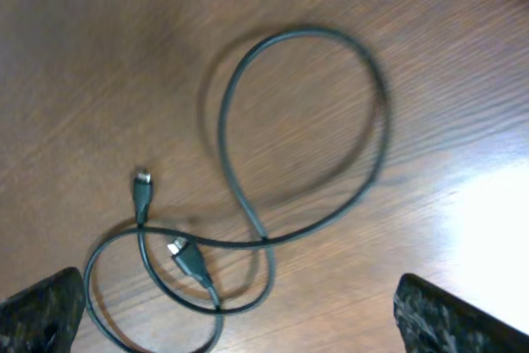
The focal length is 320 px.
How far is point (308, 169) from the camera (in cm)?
23.7
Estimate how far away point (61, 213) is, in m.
0.301
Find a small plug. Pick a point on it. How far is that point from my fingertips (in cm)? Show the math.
Where the fingertips would meet: pixel (241, 292), depth ≈ 9.5 cm
Small plug: pixel (187, 256), depth ≈ 27.7 cm
Ahead = object depth − fingertip depth = 27.7 − 9.5 = 18.2 cm
Right of the fingertips ≈ -4.8 cm
Down from the fingertips ≈ 3.6 cm
Total distance = √(ahead² + right² + down²) = √(18.2² + (-4.8)² + 3.6²) = 19.2 cm
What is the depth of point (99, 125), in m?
0.267
